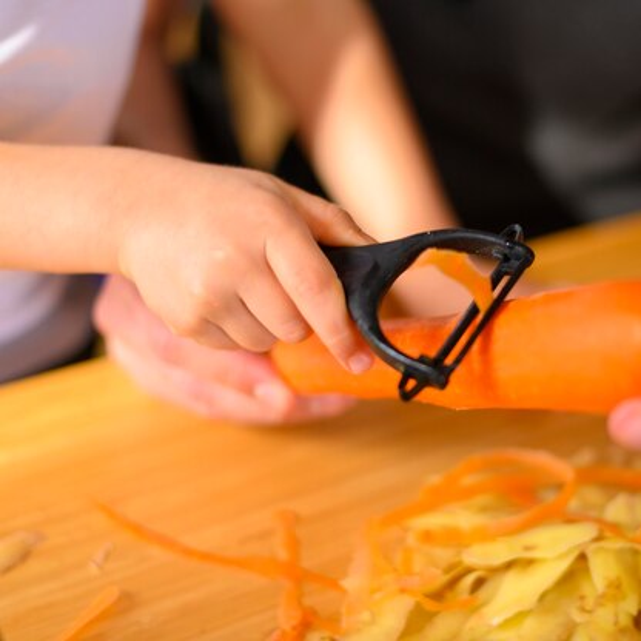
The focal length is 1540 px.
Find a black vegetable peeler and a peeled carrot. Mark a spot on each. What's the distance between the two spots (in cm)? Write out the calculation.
Black vegetable peeler: at (399, 258), depth ≈ 49.8 cm
Peeled carrot: at (540, 350), depth ≈ 51.7 cm
Offset across the image ≈ 5.5 cm
Depth offset = 51.7 - 49.8 = 1.9 cm
Total distance = √(offset across the image² + depth offset²) = √(5.5² + 1.9²) = 5.8 cm
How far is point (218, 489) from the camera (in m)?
0.607
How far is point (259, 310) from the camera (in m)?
0.519
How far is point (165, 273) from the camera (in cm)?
52.1
